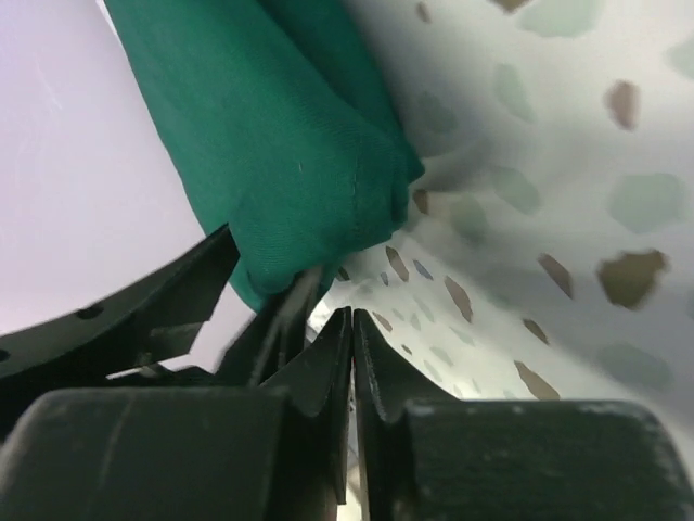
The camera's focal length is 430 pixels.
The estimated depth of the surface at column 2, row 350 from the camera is 13cm.
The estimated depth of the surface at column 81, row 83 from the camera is 62cm.
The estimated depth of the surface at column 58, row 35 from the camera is 59cm.
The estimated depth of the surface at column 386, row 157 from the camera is 12cm.
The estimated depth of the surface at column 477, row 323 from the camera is 16cm.
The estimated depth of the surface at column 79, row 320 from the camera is 15cm.
